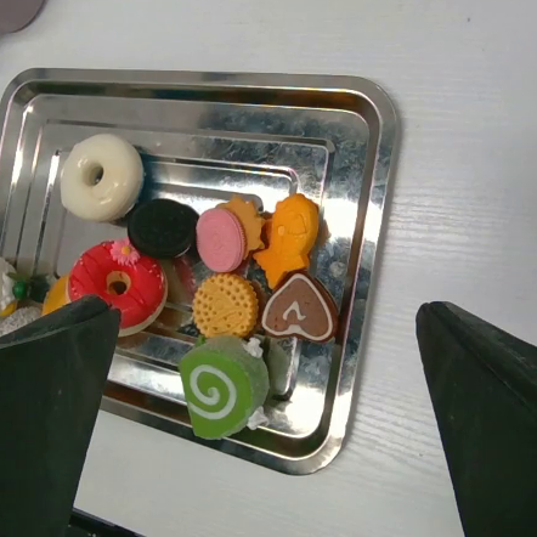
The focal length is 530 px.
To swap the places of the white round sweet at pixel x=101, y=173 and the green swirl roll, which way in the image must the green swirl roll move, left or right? left
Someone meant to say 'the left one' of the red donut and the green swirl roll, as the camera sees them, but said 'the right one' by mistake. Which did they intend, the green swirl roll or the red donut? the red donut
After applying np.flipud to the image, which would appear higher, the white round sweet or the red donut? the red donut
